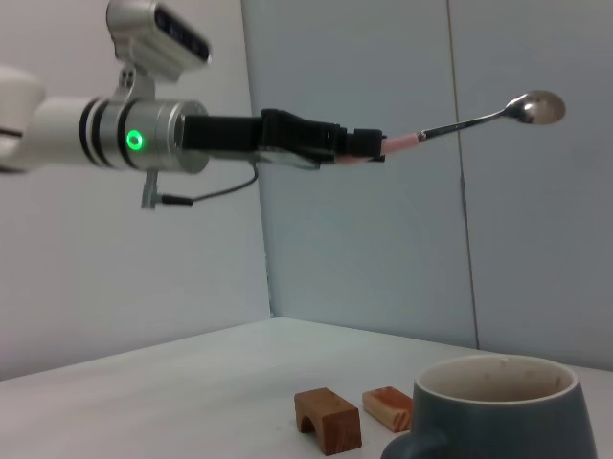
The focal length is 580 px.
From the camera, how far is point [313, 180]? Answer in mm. I'd estimate 860 mm.
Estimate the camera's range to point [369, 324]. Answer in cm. Depth: 80.7 cm.
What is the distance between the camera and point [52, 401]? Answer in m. 0.613 m from the camera.
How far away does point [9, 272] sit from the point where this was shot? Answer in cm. The camera is 74.9 cm from point [9, 272].
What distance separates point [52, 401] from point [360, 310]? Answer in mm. They're about 401 mm apart.
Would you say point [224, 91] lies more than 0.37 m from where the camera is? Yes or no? yes
